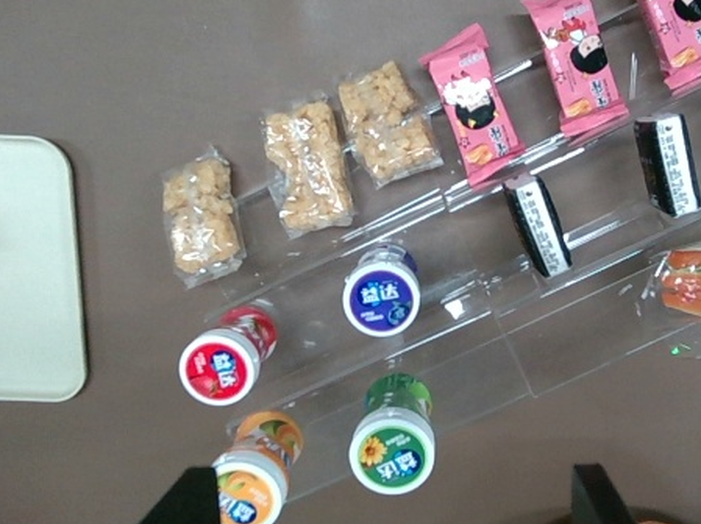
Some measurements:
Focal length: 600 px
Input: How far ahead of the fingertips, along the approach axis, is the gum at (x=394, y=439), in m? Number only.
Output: 0.22
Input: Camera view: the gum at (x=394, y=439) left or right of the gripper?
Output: left
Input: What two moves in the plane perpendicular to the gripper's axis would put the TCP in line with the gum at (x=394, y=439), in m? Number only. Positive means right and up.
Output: (-0.02, -0.09)
